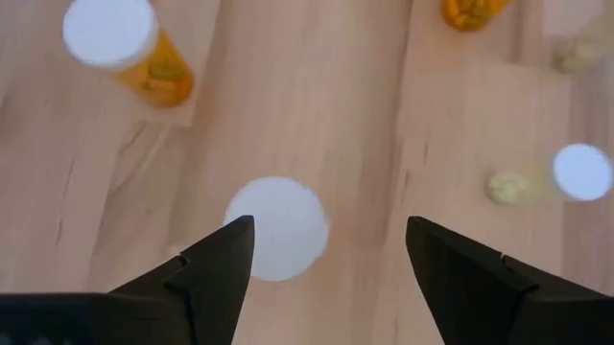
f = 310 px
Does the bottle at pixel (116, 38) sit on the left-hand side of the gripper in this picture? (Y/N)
Y
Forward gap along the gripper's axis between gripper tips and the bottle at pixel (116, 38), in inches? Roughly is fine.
Approximately 3 inches.
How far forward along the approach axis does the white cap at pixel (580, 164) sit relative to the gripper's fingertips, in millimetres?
That'd be 38 millimetres.
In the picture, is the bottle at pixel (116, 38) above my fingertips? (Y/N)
Y.
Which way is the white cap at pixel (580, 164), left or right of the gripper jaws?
From what I can see, right.
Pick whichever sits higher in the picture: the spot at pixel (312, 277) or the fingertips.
In the picture, the fingertips appear higher than the spot at pixel (312, 277).
